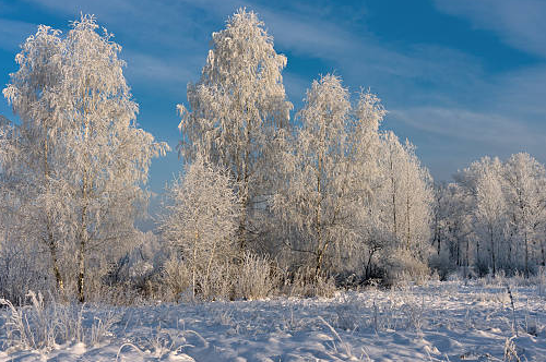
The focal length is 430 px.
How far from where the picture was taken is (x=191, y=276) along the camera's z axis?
13.5m

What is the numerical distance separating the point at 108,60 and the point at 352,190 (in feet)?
33.3

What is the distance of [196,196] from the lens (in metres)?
13.6

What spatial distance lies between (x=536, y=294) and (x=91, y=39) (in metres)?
15.9

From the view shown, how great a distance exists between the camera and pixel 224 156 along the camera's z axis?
17825 mm

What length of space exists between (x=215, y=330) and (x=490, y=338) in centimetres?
313

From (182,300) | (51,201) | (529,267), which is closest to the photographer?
(182,300)

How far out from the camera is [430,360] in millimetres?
3893

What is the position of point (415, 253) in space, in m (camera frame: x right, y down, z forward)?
(8.25, 4.19, 25.07)

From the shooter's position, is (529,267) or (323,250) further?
(529,267)

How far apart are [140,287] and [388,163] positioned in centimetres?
1718

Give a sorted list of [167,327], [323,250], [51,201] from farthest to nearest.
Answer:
[323,250] → [51,201] → [167,327]

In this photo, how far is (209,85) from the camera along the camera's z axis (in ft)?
60.5

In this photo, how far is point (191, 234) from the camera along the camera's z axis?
13473mm

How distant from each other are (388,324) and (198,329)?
7.76 feet

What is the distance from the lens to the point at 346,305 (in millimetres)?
6272

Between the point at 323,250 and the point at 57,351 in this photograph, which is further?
the point at 323,250

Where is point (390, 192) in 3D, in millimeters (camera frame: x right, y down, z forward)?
(7363, 706, 27013)

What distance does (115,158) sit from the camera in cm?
1498

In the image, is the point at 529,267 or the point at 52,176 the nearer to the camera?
the point at 52,176

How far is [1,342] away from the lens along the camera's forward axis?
15.0ft

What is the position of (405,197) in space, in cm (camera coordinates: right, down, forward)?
(825, 104, 2680)

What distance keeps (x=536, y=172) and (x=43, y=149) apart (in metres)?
42.1
